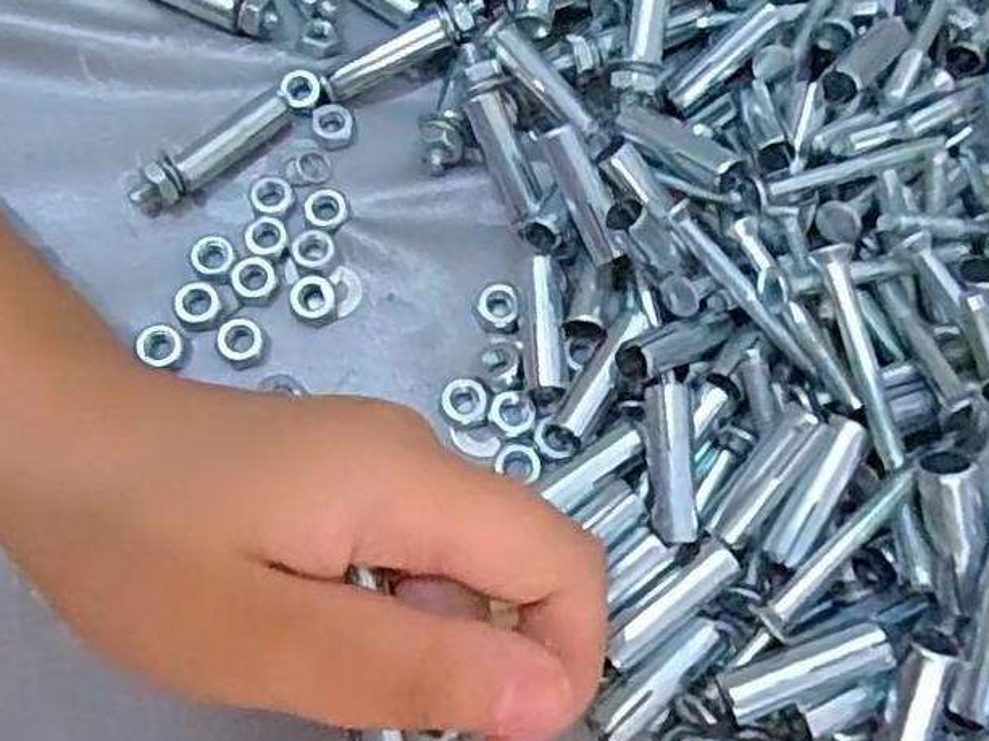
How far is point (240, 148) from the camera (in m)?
0.27
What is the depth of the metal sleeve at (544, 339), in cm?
25.4
